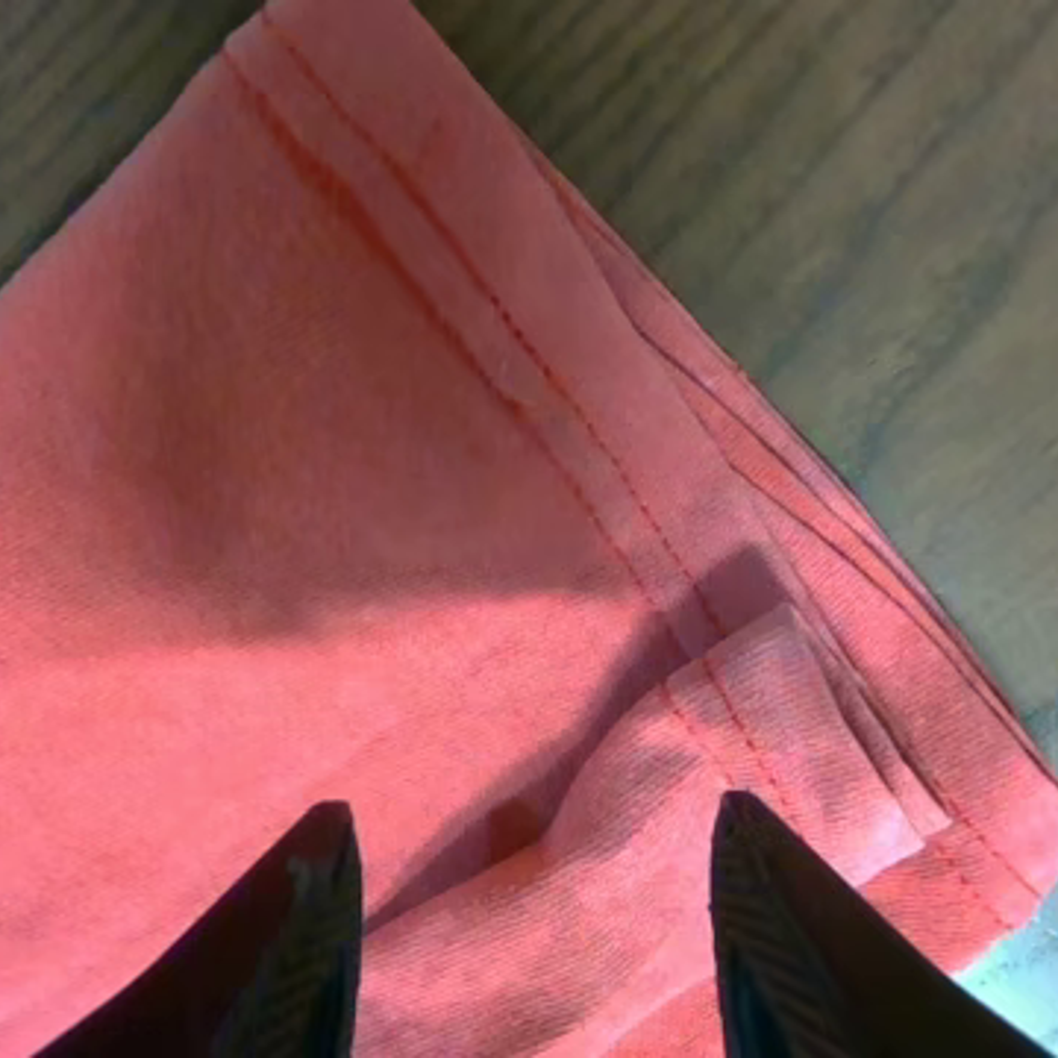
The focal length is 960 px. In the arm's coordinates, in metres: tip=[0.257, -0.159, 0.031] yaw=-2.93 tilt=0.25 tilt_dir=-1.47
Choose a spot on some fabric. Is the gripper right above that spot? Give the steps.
Fabric: pixel (333, 515)
Going straight down, the gripper lands at: (522, 729)
Gap right in the image: about -0.024 m
Gap up in the image: about 0.030 m
Image right, in the arm's axes = (cos(yaw), sin(yaw)) = (cos(-2.93), sin(-2.93)) = (-0.978, -0.210)
Image up, in the arm's axes = (-sin(yaw), cos(yaw)) = (0.210, -0.978)
Move = gap right * image right + gap up * image up = -0.024 * (-0.978, -0.210) + 0.030 * (0.210, -0.978) = (0.030, -0.024) m
Goal = tip + move = (0.257, -0.159) + (0.030, -0.024) = (0.287, -0.183) m
Distance to move = sqrt(0.030^2 + (-0.024)^2) = 0.038 m
Lined up (within 0.02 m)? 0.038 >= 0.02, so no
